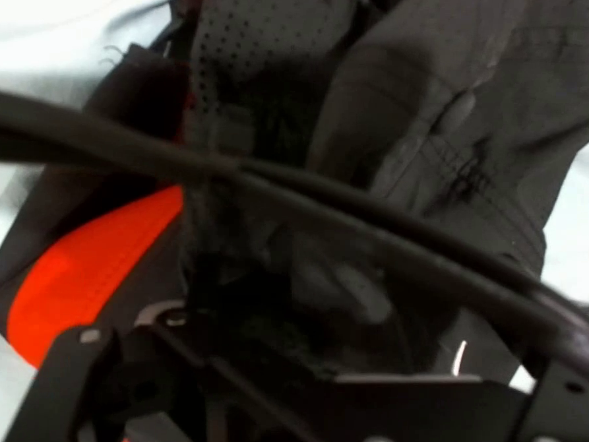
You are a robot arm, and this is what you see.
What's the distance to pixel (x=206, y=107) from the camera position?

About 15.6 centimeters

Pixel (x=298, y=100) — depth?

About 16.6 centimeters

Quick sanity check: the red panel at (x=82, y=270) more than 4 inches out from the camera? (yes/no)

Yes

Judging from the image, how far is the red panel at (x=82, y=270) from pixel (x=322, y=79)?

About 10.1 centimeters

